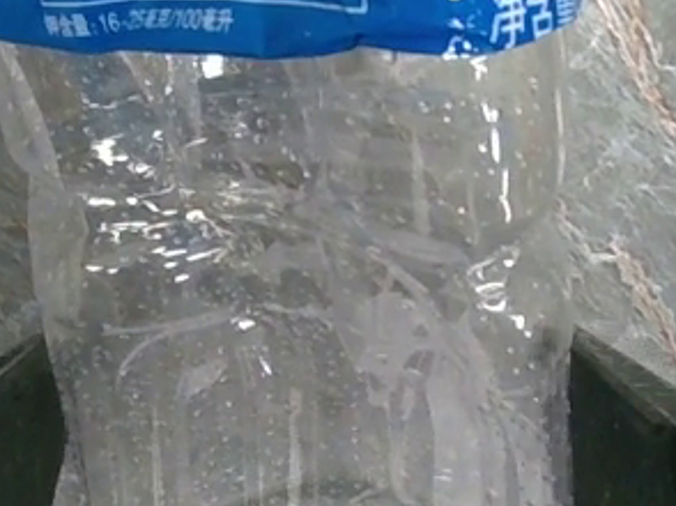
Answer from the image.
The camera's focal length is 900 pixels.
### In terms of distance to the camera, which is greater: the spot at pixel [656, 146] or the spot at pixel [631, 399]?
The spot at pixel [656, 146], by depth.

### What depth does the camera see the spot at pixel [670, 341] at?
Depth: 17.5 cm.

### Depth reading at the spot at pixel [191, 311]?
About 13.1 cm from the camera.

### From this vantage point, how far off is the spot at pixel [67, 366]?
Roughly 13.9 cm from the viewpoint.

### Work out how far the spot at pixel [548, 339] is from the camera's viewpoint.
That's 15.8 cm.

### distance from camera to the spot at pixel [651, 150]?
I'd say 15.7 cm.

